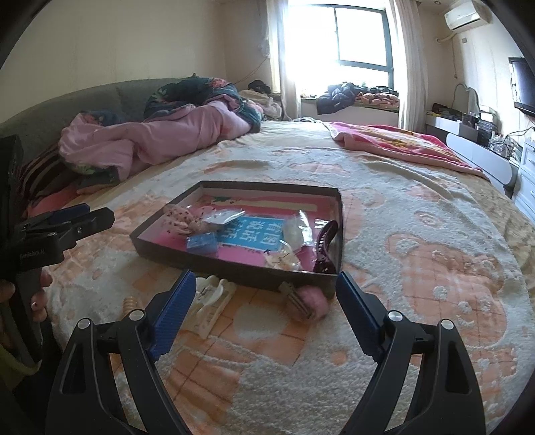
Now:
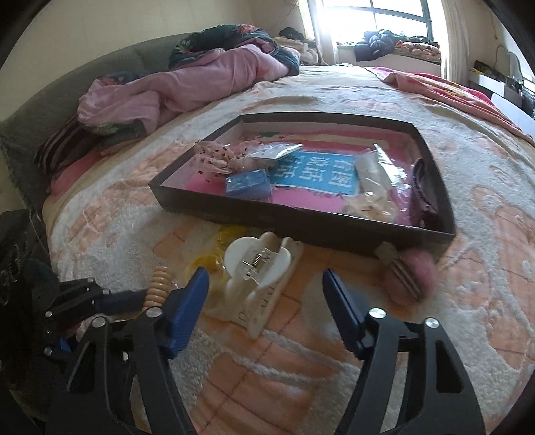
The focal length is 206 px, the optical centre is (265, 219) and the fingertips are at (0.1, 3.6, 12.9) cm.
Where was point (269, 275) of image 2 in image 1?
[210, 299]
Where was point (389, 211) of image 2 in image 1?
[294, 263]
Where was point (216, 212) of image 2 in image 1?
[179, 262]
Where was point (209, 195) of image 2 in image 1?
[174, 249]
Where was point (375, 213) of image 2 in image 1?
[282, 264]
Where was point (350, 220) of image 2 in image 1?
[264, 269]
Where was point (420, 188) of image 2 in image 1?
[324, 244]
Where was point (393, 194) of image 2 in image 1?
[305, 249]
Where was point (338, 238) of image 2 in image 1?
[258, 280]
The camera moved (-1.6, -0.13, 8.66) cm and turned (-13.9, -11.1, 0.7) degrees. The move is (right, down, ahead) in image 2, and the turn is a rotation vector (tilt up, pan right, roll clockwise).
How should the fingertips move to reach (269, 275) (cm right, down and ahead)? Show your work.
Match in image 1: (210, 299)
Lens distortion: too large to triangulate
Estimated depth ~ 10.8 cm
Right of the camera = (x - centre x) * depth / focal length = (269 - 265) * 10.8 / 206 = 0.2 cm
Down from the camera = (y - centre y) * depth / focal length = (275 - 219) * 10.8 / 206 = 2.9 cm
Offset = (right, down, depth) - fingertips = (0.2, 2.9, 10.8) - (0.1, 3.6, 12.9) = (0.1, -0.7, -2.1) cm
Between the fingers? maybe
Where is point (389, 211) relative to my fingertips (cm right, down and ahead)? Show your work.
Match in image 1: (294, 263)
Lens distortion: too large to triangulate
Estimated depth ~ 12.8 cm
Right of the camera ~ 8.9 cm
Down from the camera ~ -0.6 cm
Offset = (right, down, depth) - fingertips = (8.9, -0.6, 12.8) - (0.1, 3.6, 12.9) = (8.8, -4.2, -0.1) cm
Between the fingers? no
